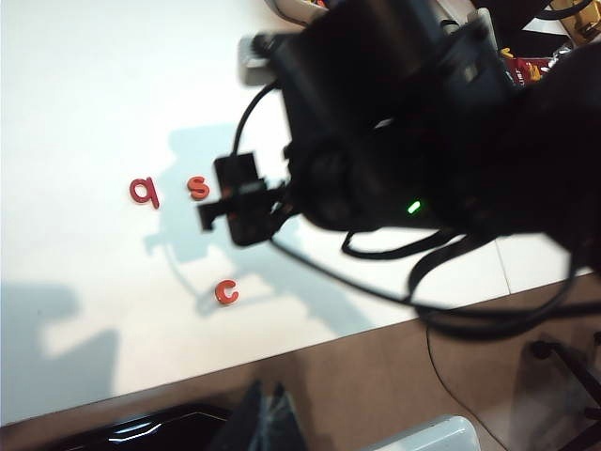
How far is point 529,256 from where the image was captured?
64.8 centimetres

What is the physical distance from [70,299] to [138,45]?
272 mm

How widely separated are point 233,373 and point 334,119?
1078 mm

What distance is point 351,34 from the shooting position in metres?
0.147

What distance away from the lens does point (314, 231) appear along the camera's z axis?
0.496m

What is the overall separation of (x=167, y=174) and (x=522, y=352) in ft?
5.239

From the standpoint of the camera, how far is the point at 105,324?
38.2 centimetres

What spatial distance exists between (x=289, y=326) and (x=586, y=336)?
185.0 cm

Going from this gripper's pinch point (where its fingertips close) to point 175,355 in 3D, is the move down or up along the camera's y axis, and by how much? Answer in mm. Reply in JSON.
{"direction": "down", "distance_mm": 82}

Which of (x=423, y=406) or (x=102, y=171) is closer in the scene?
(x=102, y=171)

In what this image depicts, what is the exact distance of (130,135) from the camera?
0.432m

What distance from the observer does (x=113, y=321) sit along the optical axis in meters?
0.384

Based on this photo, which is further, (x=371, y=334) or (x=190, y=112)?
(x=371, y=334)

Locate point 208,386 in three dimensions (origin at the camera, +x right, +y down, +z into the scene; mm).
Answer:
(-257, 409, 1094)

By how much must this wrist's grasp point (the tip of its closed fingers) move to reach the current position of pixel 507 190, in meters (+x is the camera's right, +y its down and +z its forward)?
(0.074, -0.050, 0.044)

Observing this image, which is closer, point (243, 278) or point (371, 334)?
point (243, 278)

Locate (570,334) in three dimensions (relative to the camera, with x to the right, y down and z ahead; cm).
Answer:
(108.5, 44.9, 177.5)

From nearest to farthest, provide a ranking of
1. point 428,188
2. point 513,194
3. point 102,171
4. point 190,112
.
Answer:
point 513,194 → point 428,188 → point 102,171 → point 190,112

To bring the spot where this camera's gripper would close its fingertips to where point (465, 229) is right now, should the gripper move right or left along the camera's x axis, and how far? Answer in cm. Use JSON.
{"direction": "right", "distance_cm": 6.8}

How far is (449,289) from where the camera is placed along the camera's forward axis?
0.564m

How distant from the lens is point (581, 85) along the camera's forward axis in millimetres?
133

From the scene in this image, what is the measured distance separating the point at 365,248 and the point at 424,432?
22.5cm

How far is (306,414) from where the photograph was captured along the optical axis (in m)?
1.190

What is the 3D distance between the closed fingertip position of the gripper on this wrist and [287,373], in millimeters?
1163

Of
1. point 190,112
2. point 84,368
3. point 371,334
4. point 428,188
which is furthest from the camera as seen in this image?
point 371,334

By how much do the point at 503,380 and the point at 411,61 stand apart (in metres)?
1.656

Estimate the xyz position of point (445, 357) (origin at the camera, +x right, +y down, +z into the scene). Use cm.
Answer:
(46.3, 44.3, 144.8)
